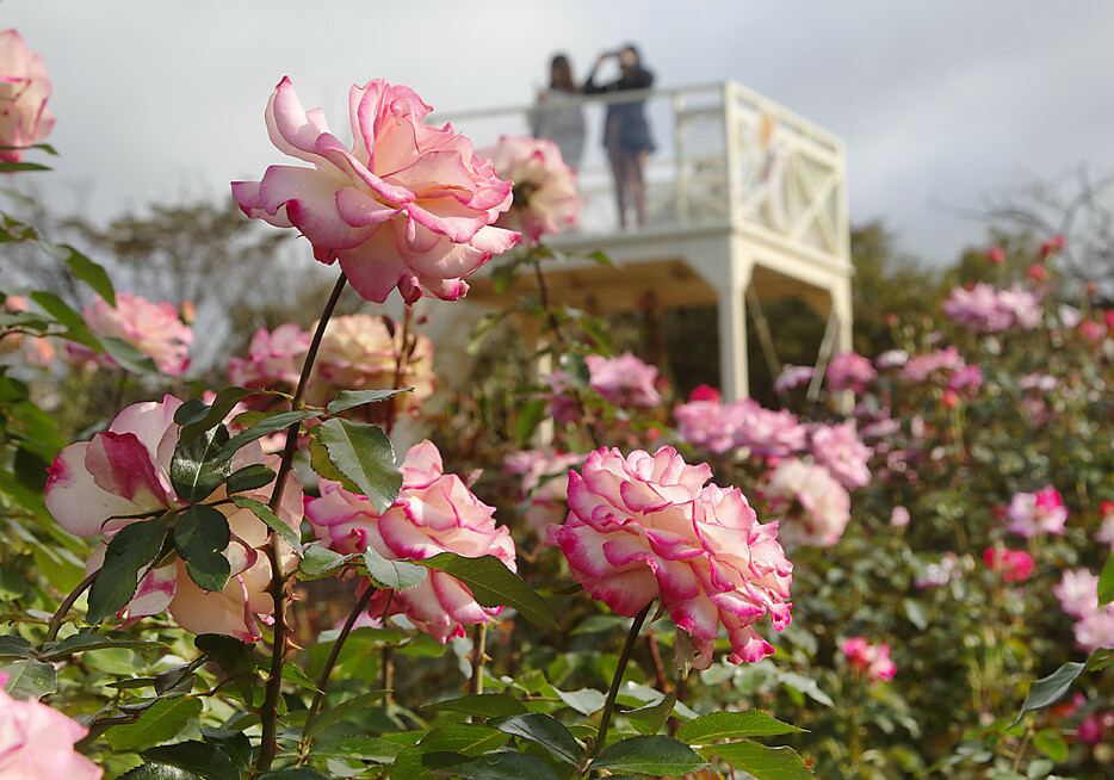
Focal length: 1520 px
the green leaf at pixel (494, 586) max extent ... 6.8 centimeters.
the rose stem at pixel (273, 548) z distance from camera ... 65.9 centimeters.
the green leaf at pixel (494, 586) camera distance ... 65.3 centimeters.
